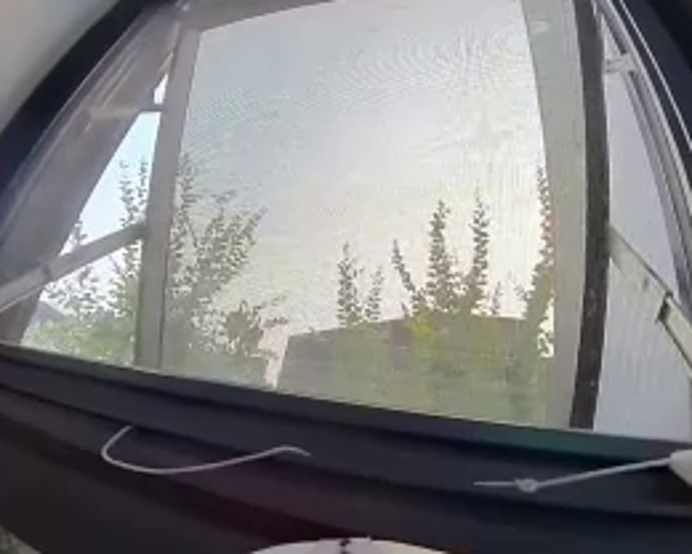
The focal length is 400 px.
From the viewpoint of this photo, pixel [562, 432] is 0.15 m away.
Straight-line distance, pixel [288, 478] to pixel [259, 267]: 0.48 m.
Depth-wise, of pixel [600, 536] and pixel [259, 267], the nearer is pixel [600, 536].
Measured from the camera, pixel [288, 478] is 0.16 m away.
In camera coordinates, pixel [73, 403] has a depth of 0.21 m.
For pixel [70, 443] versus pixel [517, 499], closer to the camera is pixel [517, 499].
